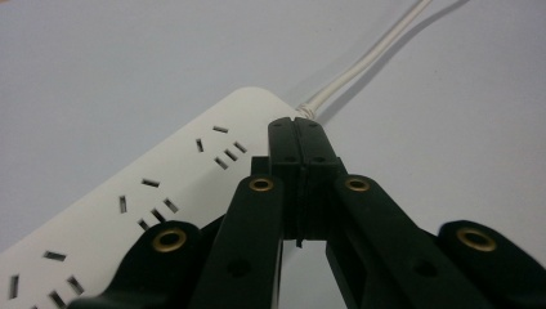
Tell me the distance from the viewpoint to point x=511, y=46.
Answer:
Estimated at 28.9 cm.
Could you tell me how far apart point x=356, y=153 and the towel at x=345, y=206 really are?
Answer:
I can't spot any towel.
